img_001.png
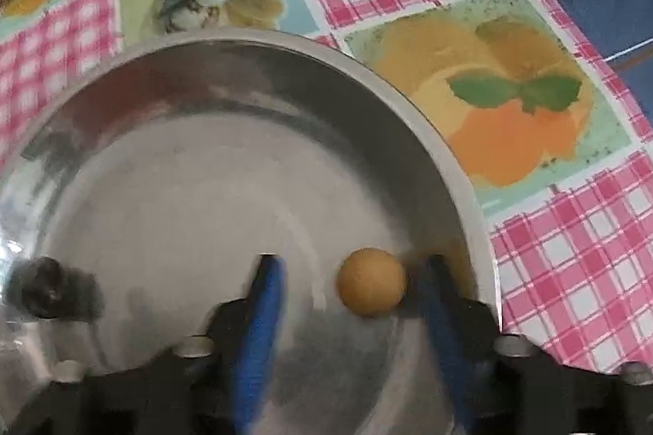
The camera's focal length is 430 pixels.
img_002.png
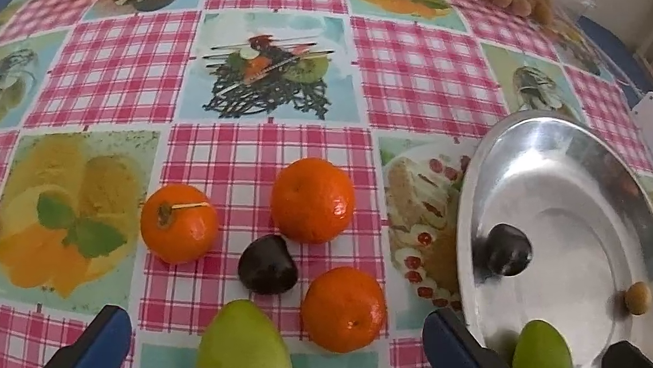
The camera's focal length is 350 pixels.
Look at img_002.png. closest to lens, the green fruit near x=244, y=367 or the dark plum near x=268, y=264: green fruit
